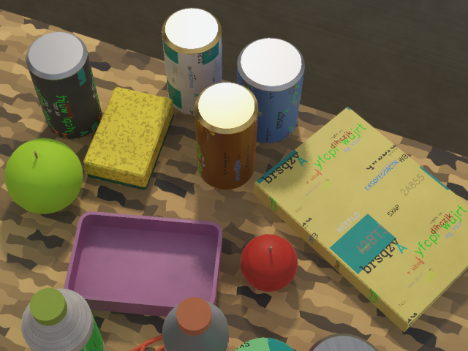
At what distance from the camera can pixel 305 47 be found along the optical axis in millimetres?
1393

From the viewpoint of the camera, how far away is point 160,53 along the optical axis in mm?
1577

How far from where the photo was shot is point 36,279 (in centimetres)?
81.9

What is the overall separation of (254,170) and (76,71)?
0.759 feet

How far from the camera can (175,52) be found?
2.732 feet

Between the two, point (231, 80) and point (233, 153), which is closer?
point (233, 153)

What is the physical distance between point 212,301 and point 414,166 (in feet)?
0.922

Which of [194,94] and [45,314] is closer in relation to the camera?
[45,314]

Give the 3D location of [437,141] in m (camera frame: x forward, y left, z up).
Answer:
(1.474, -0.392, 0.065)

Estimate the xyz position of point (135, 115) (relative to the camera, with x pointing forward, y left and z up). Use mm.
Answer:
(890, 114, 69)

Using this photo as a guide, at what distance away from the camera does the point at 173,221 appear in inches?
32.42

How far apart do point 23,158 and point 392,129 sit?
2.858ft

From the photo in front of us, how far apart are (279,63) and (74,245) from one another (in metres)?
0.293

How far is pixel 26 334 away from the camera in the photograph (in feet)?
2.242

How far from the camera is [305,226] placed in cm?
82.9

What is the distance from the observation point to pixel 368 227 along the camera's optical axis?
82.9cm
